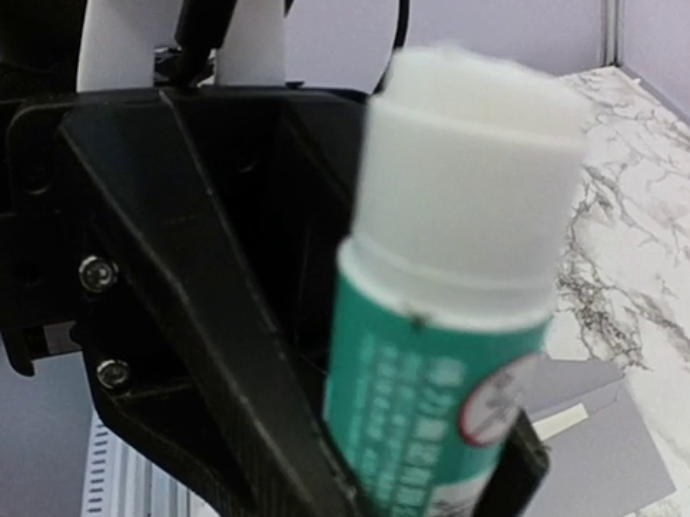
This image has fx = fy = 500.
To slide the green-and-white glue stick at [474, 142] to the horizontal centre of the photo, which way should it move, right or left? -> left
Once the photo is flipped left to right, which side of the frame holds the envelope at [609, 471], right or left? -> left
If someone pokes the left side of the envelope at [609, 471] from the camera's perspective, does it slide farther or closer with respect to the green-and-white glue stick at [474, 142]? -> farther
